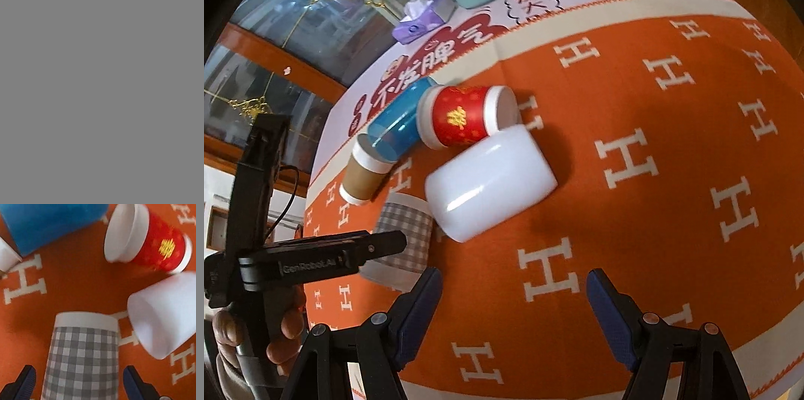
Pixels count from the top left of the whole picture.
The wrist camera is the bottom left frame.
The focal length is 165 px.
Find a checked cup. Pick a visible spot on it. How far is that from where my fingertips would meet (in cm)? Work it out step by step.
Where the fingertips would meet: pixel (80, 366), depth ≈ 13.1 cm
Checked cup: pixel (82, 369), depth ≈ 11.1 cm
Ahead = object depth - fingertip depth = 11.1 - 13.1 = -2.0 cm
Right of the fingertips ≈ 0.1 cm
Down from the fingertips ≈ -0.3 cm
Straight-line distance = sqrt(ahead^2 + right^2 + down^2) = sqrt((-2.0)^2 + 0.1^2 + (-0.3)^2) = 2.0 cm
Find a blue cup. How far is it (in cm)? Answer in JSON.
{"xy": [52, 211], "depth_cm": 12.1}
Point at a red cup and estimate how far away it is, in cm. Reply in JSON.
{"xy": [148, 238], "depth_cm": 12.0}
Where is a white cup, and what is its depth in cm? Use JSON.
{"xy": [172, 313], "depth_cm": 12.4}
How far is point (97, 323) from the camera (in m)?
0.120
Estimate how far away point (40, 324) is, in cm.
17.0
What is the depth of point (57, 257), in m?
0.172
